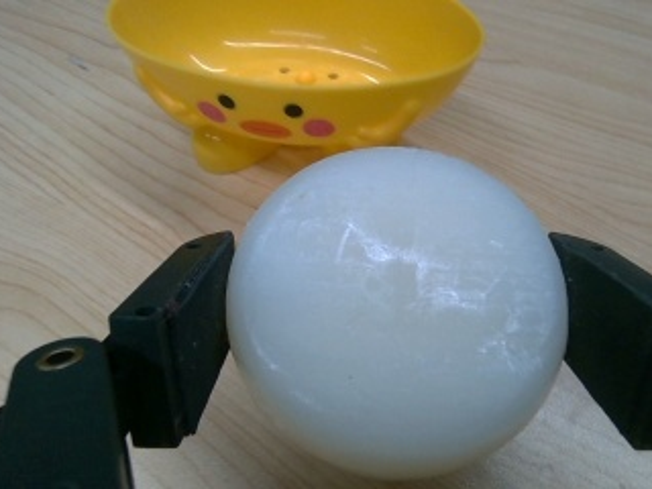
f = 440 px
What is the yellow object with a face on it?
It is a small bowl-like dish made to look like a chick or duck.
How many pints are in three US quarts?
Six pints
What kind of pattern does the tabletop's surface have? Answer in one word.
Woodgrain
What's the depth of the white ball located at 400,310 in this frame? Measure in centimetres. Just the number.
7.5
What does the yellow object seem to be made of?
Shiny plastic
